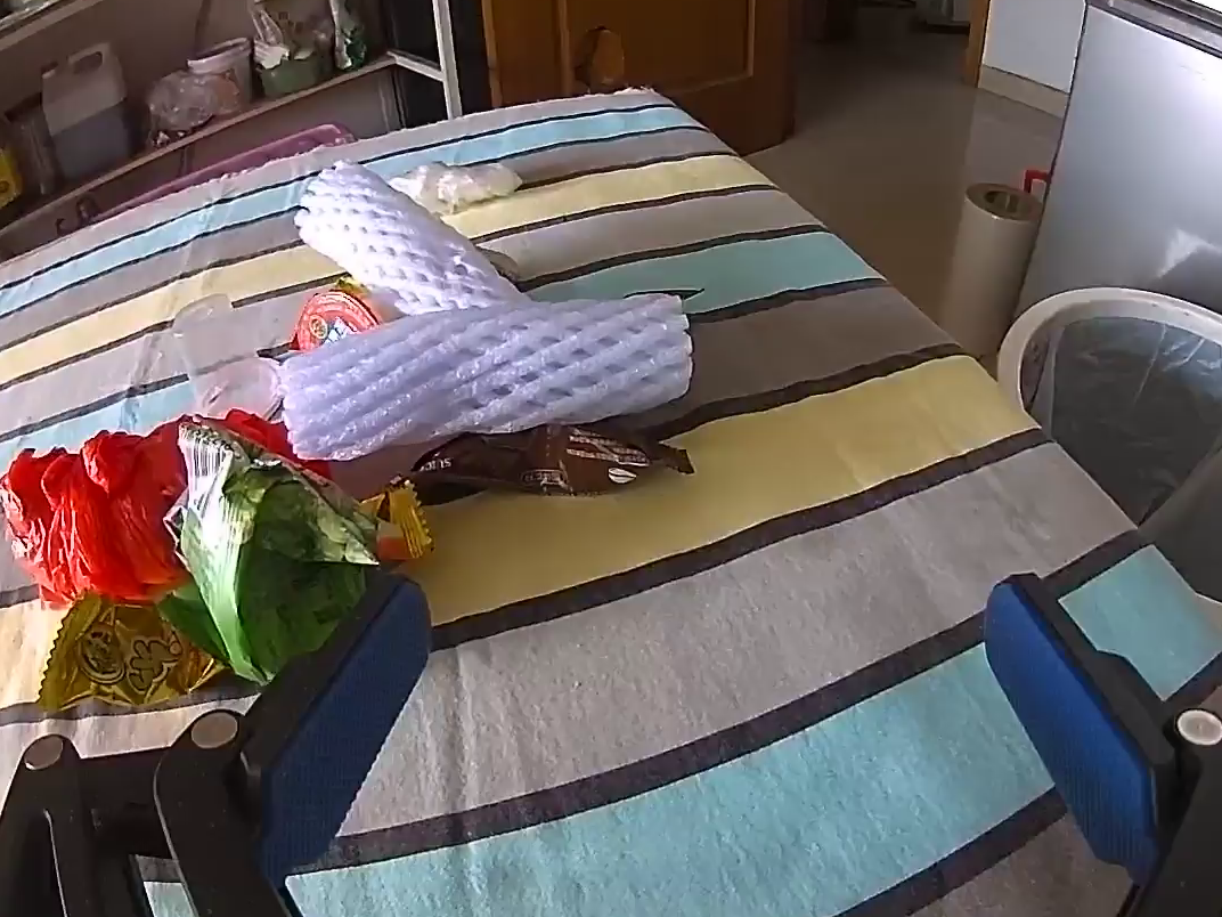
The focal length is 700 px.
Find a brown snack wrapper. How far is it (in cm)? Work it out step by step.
Position in the image: (550, 459)
Edges: (415, 465), (687, 456)
Size in the image = √((687 − 415)² + (465 − 456)²) = 272 px
True size ≈ 7.9 cm
Depth = focal length × true size / size in the image = 700 × 7.9 / 272 = 20.3 cm
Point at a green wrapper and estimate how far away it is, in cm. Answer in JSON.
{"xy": [277, 551], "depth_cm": 13.0}
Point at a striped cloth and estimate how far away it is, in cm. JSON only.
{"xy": [708, 782], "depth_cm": 13.6}
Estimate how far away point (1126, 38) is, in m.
0.557
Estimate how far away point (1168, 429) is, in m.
0.395
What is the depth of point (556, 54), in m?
1.191
